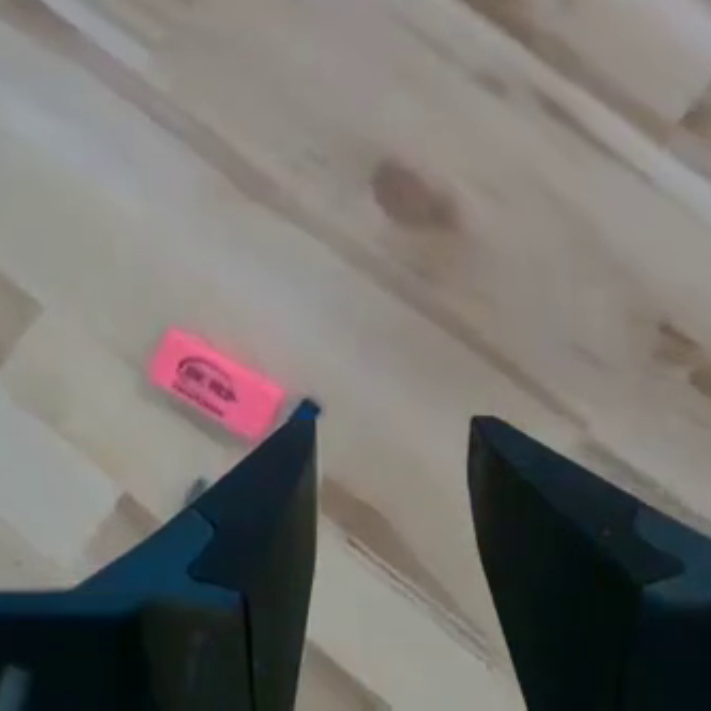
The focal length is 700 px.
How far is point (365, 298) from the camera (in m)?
0.252
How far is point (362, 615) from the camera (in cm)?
25.8
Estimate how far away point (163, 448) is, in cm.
26.6
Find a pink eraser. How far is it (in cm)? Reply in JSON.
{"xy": [223, 388], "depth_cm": 25.9}
